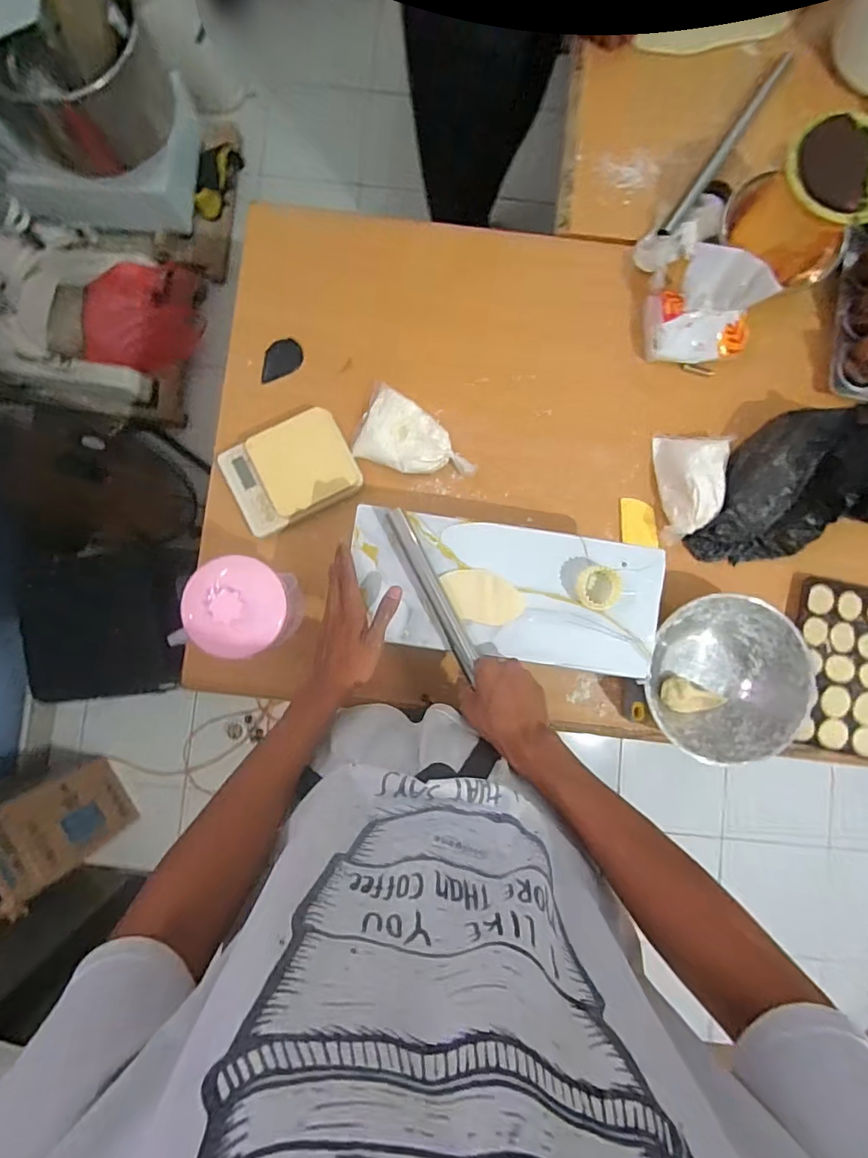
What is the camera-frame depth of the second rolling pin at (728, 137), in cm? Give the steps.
Edge pixels: (791, 54), (663, 235)
Physical size across the line of sight ≈ 33.0 cm
Apparent size = √((791 - 663)² + (235 - 54)²) = 222 px
Focal length ≈ 530 px
Depth = focal length × physical size / apparent size = 530 × 33.0 / 222 = 78.8 cm
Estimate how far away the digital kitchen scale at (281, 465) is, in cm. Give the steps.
Edge pixels: (234, 499), (346, 442)
Physical size across the line of sight ≈ 18.1 cm
Apparent size = √((346 - 234)² + (499 - 442)²) = 126 px
Depth = focal length × physical size / apparent size = 530 × 18.1 / 126 = 76.1 cm
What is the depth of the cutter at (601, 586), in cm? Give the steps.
Edge pixels: (574, 590), (622, 590)
Physical size across the line of sight ≈ 5.5 cm
Apparent size = 622 - 574 = 48 px
Depth = focal length × physical size / apparent size = 530 × 5.5 / 48 = 60.7 cm
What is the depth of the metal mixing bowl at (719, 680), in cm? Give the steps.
Edge pixels: (730, 593), (730, 765)
Physical size across the line of sight ≈ 23.3 cm
Apparent size = 765 - 593 = 172 px
Depth = focal length × physical size / apparent size = 530 × 23.3 / 172 = 71.8 cm
